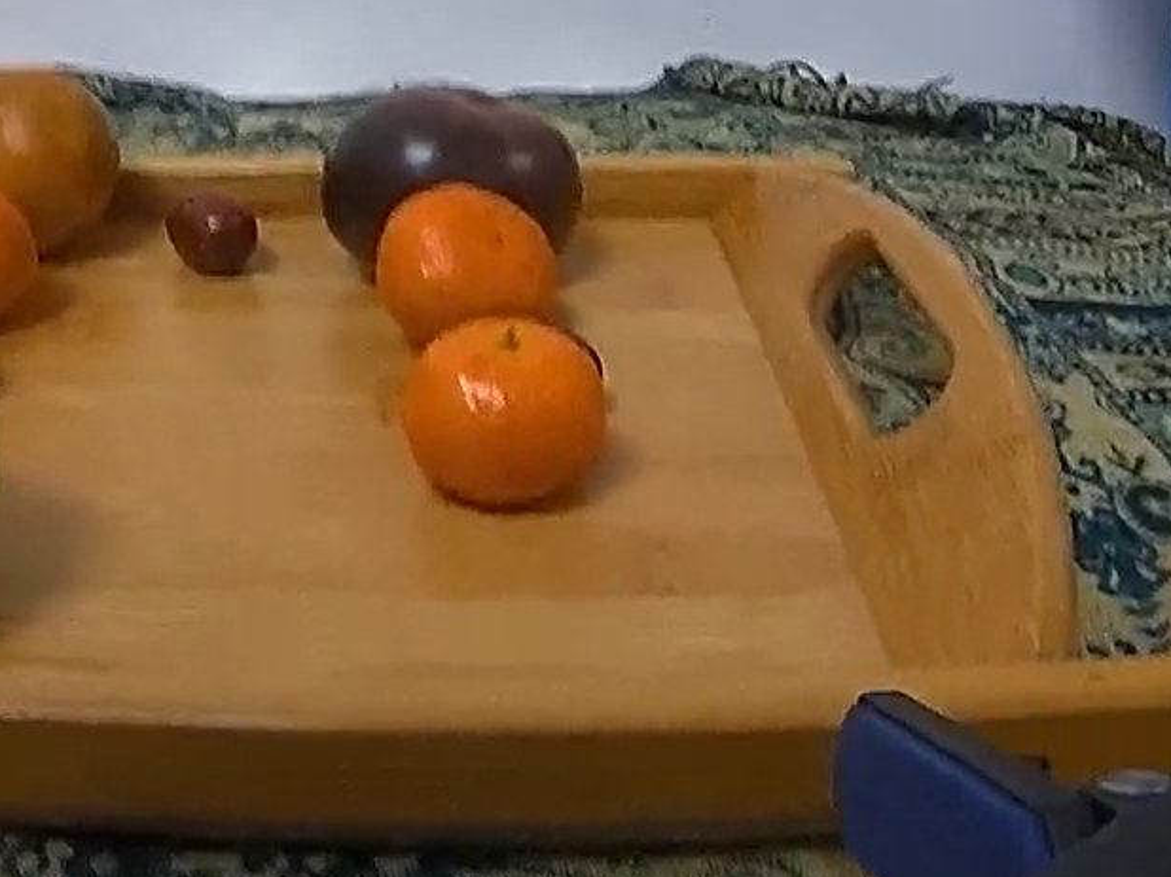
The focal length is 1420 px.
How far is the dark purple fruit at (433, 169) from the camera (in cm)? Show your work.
True size ≈ 6.4 cm
Opposite edges: (323, 180), (576, 155)
Size in pixels = √((576 - 323)² + (180 - 155)²) = 254 px
Depth = focal length × true size / size in pixels = 1420 × 6.4 / 254 = 35.8 cm
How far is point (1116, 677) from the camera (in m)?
0.175
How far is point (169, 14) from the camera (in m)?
0.759
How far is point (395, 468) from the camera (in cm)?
27.6
